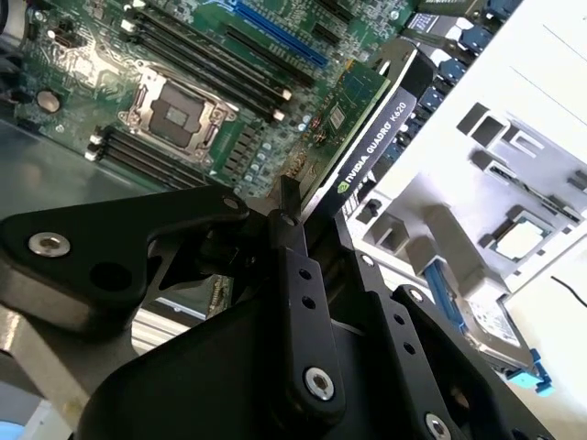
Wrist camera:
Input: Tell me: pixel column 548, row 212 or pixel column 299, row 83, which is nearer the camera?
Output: The nearer one is pixel column 299, row 83.
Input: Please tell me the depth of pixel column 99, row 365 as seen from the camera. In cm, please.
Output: That's 6.1 cm.
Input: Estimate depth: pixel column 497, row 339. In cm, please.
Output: About 36.3 cm.
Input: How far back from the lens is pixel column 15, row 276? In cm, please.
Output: 5.9 cm.
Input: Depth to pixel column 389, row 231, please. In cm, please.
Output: 40.4 cm from the camera.
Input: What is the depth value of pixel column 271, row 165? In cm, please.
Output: I'd estimate 38.4 cm.
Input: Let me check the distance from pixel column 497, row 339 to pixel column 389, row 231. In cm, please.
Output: Around 15.2 cm.
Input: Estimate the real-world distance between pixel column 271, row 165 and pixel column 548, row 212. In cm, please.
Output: Somewhere around 33.1 cm.
